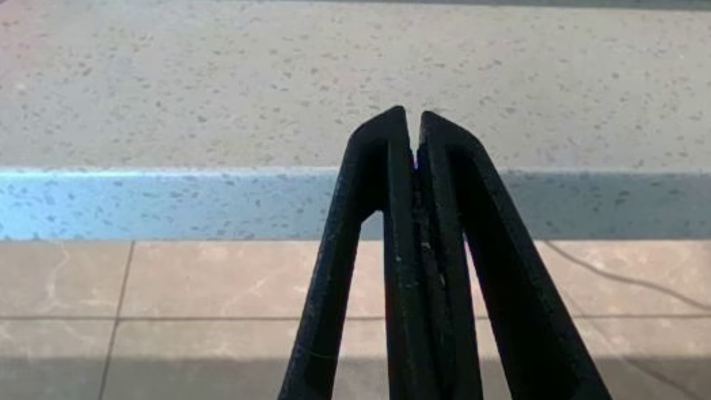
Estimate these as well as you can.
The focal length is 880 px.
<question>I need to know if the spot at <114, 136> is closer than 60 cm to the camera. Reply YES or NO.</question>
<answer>YES</answer>
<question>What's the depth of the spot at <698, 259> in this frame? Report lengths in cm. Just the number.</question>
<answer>153.9</answer>
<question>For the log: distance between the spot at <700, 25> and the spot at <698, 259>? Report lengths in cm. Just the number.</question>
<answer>120.1</answer>
